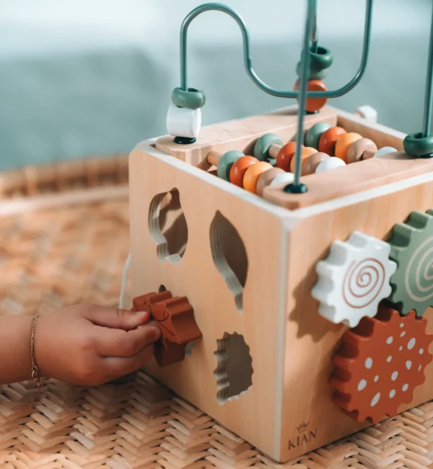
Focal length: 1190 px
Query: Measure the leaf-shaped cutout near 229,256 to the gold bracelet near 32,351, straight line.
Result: about 15.2 centimeters
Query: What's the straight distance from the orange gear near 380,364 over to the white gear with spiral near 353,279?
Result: about 7.1 centimeters
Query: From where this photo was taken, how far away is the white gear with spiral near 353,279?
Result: about 74.0 centimeters
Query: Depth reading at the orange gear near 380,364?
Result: about 77.7 centimeters
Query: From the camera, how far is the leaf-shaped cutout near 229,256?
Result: about 84.2 centimeters
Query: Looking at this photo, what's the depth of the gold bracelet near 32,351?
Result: about 82.5 centimeters
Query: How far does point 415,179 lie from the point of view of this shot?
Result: about 77.6 centimeters
